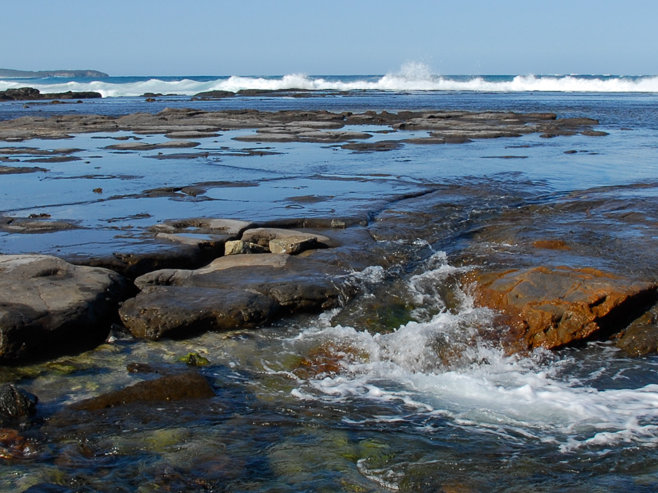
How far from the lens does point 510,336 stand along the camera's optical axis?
6076mm

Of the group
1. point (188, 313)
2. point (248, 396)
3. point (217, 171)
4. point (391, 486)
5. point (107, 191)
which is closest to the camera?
point (391, 486)

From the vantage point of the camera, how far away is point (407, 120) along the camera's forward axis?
2825cm

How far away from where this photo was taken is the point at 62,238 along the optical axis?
837 cm

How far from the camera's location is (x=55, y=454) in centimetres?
428

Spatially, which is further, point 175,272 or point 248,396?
point 175,272

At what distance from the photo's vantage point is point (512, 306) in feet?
20.8

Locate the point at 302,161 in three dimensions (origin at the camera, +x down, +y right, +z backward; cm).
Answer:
(-163, -52, -1570)

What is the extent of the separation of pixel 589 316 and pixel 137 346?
10.8ft

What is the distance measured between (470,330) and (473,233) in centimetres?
292

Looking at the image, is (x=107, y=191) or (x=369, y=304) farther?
(x=107, y=191)

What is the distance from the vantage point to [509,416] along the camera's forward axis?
489 cm

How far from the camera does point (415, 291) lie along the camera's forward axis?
277 inches

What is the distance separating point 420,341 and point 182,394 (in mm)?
1841

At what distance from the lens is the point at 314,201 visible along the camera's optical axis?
1080cm

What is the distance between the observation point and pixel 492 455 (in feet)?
14.3

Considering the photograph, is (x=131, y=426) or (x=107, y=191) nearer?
(x=131, y=426)

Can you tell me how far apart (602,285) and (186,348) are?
318 centimetres

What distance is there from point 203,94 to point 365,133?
3507 centimetres

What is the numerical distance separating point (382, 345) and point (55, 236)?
13.4ft

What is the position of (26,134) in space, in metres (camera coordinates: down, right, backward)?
(-3.10, -8.37, -22.58)

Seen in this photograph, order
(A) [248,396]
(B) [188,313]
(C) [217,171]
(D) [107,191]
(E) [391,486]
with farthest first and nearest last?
(C) [217,171], (D) [107,191], (B) [188,313], (A) [248,396], (E) [391,486]

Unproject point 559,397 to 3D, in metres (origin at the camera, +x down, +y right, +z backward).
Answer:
(0.92, 1.40, -5.18)
